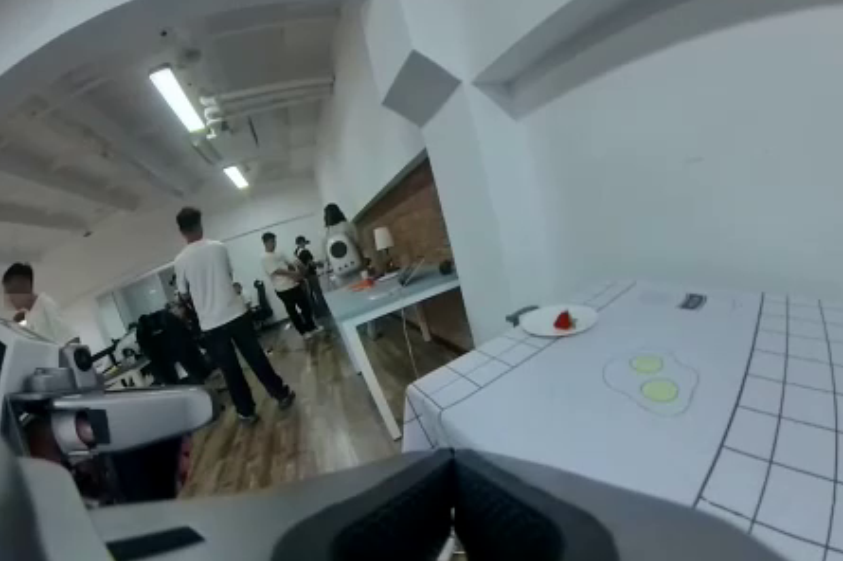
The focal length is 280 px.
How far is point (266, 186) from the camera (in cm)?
471.1
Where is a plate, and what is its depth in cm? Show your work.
Position in the image: (537, 323)
Edges: (520, 320), (595, 320)
Size in pixels = 595 - 520 = 75 px
Actual size ≈ 15.5 cm
Depth = focal length · actual size / size in pixels = 280 · 15.5 / 75 = 57.9 cm
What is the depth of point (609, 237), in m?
0.84
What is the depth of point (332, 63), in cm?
231.0
